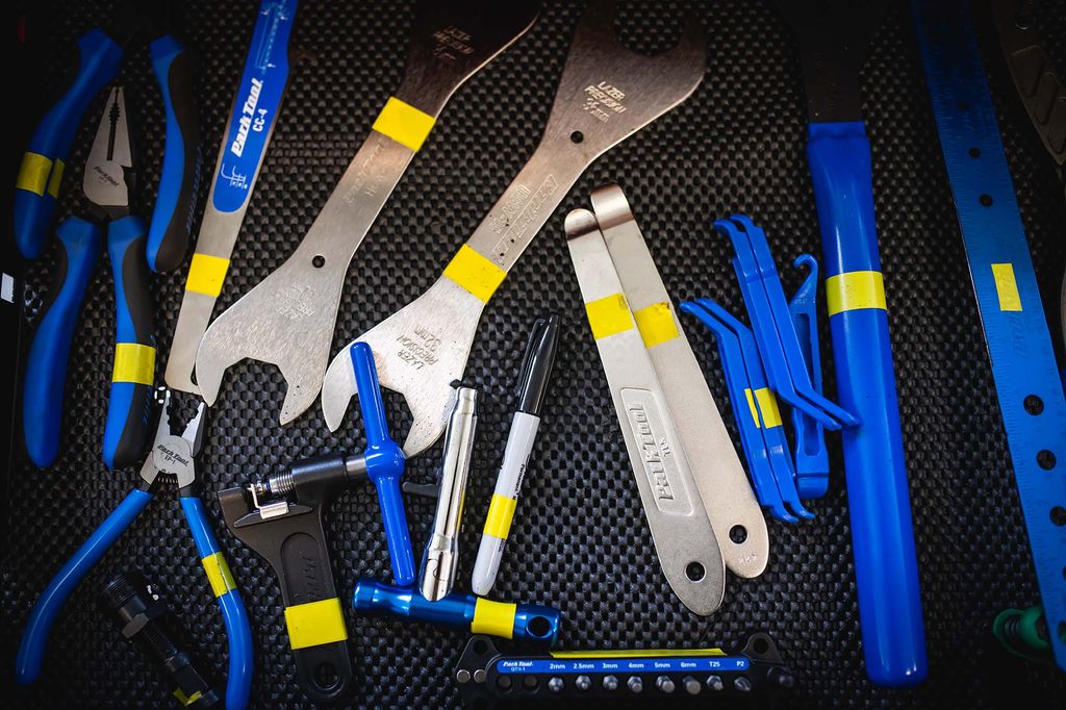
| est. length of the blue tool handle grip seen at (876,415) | 264 millimetres |
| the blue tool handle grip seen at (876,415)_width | 25 millimetres |
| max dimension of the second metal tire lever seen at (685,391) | 204 millimetres |
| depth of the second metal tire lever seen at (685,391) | 556 millimetres |
